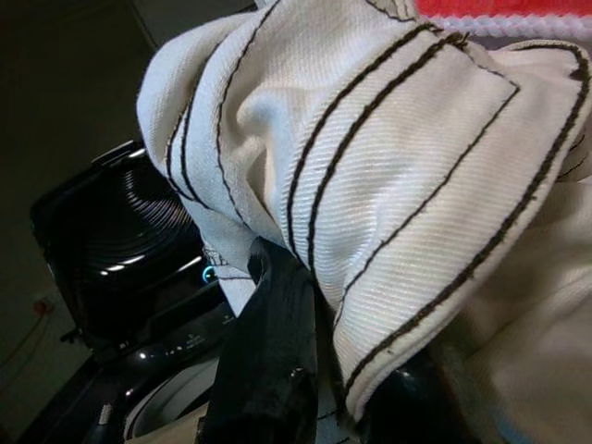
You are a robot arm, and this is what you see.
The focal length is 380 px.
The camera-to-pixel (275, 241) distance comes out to 7.9 centimeters.
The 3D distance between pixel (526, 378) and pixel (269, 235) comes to 7.1 centimeters.
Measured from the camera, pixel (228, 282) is 13.5 centimeters away.
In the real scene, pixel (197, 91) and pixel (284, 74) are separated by 1.7 centimeters, point to point.
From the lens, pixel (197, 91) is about 7.2 centimeters away.
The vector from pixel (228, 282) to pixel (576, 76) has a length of 11.3 centimeters.
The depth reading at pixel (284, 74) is 6.9 centimeters.
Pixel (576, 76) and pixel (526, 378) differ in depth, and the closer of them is pixel (576, 76).
